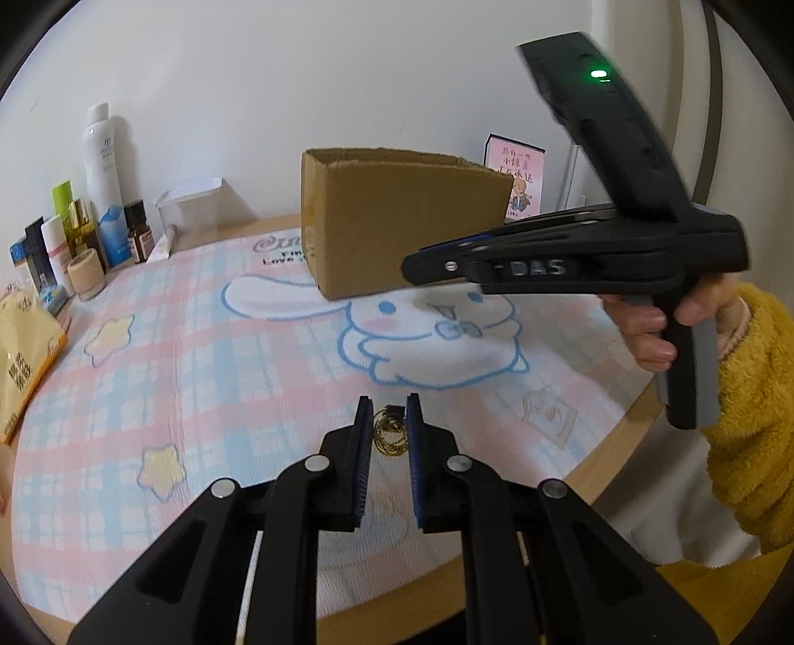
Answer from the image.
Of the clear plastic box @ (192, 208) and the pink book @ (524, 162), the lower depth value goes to the clear plastic box.
